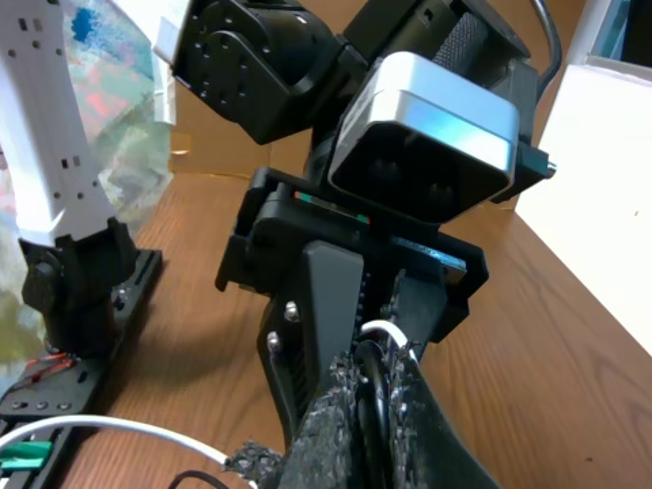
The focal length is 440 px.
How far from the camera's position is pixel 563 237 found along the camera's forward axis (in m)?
0.86

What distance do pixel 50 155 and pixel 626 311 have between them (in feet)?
2.61

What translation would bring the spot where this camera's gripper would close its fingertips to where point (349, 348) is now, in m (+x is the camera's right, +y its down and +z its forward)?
(0.001, -0.003, 0.040)

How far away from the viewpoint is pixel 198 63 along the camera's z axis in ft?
0.75

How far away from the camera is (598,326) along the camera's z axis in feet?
2.20

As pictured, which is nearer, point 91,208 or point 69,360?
point 91,208

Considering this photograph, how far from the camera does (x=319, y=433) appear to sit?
69mm

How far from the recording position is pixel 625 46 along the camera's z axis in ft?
2.65

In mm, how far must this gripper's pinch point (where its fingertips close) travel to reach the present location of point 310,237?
69

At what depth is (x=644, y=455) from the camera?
1.536ft

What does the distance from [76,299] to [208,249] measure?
0.31m

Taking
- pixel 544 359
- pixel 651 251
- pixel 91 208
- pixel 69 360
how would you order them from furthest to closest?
pixel 651 251
pixel 544 359
pixel 69 360
pixel 91 208

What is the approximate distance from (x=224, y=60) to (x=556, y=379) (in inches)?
22.06

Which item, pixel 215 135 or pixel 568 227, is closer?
pixel 568 227

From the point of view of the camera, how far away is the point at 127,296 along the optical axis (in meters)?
0.56

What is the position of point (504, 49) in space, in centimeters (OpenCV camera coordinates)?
(7.7, -8.4, 18.2)

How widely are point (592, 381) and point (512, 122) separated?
1.932 feet

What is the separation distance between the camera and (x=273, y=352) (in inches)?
6.63

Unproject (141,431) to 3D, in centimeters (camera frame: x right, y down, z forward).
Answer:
(-17.5, 17.9, 43.5)

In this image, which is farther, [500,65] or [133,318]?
[133,318]

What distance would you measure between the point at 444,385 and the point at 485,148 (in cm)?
47.8

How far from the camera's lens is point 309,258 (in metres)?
0.14

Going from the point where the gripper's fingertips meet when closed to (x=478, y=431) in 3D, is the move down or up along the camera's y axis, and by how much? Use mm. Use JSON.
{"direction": "down", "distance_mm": 173}

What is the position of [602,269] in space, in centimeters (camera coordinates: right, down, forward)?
(48.9, 4.5, 74.2)

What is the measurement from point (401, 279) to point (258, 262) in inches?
2.13

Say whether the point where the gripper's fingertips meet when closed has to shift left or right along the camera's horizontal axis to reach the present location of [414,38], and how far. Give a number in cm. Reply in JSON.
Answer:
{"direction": "right", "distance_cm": 3.3}

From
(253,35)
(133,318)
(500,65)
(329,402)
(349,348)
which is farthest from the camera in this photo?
(133,318)
